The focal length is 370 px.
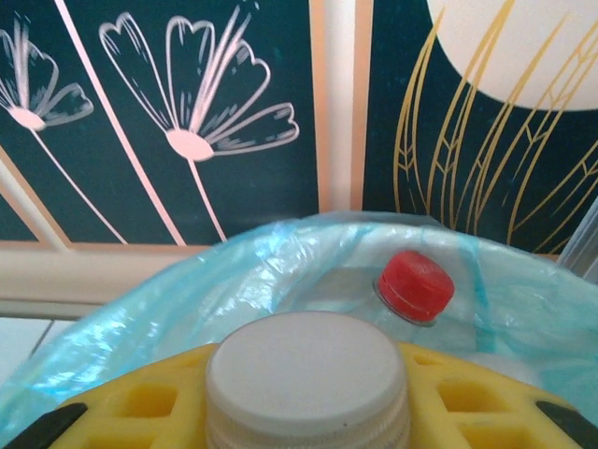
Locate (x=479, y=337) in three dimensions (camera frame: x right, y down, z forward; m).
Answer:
(0.086, 0.051, 0.174)

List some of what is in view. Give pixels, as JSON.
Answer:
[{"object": "red-capped bottle", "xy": [416, 285]}]

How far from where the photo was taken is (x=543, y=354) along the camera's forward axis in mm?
159

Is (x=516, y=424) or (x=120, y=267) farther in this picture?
(x=120, y=267)

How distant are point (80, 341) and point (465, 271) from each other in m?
0.156

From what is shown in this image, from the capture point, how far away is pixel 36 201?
406mm

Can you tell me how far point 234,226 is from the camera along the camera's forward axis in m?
0.403

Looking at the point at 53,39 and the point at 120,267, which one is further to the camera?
the point at 120,267

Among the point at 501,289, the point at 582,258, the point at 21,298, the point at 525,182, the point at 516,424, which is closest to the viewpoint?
the point at 516,424

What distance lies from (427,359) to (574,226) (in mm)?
368

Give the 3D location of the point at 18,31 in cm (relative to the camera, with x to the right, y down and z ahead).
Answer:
(-21.3, -14.9, 27.8)

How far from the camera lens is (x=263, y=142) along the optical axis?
0.326m

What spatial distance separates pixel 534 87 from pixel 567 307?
19.6cm

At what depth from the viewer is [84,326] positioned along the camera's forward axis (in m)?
0.137

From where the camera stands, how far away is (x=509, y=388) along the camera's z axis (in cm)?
6.6

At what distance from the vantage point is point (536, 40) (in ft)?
0.812

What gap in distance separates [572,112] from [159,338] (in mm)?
324

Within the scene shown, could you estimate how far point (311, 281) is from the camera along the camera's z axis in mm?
172
